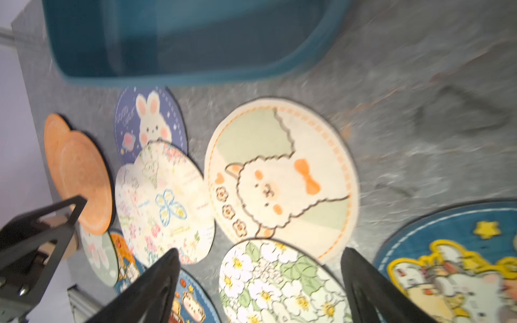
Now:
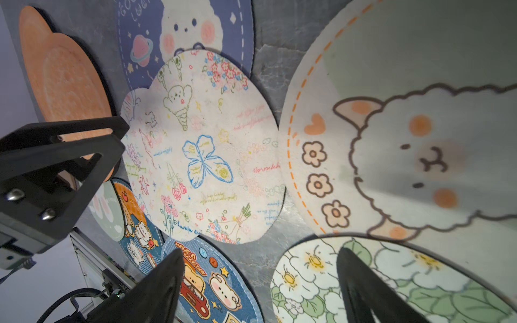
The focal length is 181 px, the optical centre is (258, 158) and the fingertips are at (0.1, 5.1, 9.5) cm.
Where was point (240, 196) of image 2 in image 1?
[192, 227]
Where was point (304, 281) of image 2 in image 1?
[235, 279]
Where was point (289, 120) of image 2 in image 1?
[207, 177]
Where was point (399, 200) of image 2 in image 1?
[262, 214]
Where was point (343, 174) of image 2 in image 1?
[237, 203]
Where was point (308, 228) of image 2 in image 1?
[230, 240]
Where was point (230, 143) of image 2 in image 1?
[182, 193]
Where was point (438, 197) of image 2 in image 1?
[275, 209]
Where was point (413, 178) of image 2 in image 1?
[264, 201]
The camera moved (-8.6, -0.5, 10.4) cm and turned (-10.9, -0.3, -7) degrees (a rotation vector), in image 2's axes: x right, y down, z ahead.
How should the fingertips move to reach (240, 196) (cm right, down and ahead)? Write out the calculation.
Same point in image 1: (192, 227)
Lens distortion: small
Without the rotation = (192, 227) rotated by (10.9, 0.3, 7) degrees = (191, 182)
Parallax in x = 191 − 240 = -49 px
Pixels from centre = 191 − 258 = -67 px
Depth = (focal length × move right − pixels from centre × move ahead) ÷ parallax = (181 × (-8.6) − (-67) × 10.4) ÷ (-49) = (-1556.6 − (-696.8)) ÷ (-49) = -859.8 ÷ (-49) = 17.5 cm
Right of the camera ≈ -1.7 cm
Down from the camera ≈ 3.5 cm
Offset = (right, down, depth) − fingertips = (-1.7, 3.5, 17.5) − (0.1, 5.1, 9.5) = (-1.8, -1.6, 8.0) cm
Between the fingers? no
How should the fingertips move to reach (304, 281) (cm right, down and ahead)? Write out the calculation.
Same point in image 1: (235, 279)
Lens distortion: small
Without the rotation = (235, 279) rotated by (10.9, 0.3, 7) degrees = (227, 231)
Parallax in x = 227 − 304 = -77 px
Pixels from centre = 227 − 258 = -31 px
Depth = (focal length × move right − pixels from centre × move ahead) ÷ parallax = (181 × (-8.6) − (-31) × 10.4) ÷ (-77) = (-1556.6 − (-322.4)) ÷ (-77) = -1234.2 ÷ (-77) = 16.0 cm
Right of the camera ≈ 4.1 cm
Down from the camera ≈ 10.1 cm
Offset = (right, down, depth) − fingertips = (4.1, 10.1, 16.0) − (0.1, 5.1, 9.5) = (4.0, 5.0, 6.5) cm
Between the fingers? no
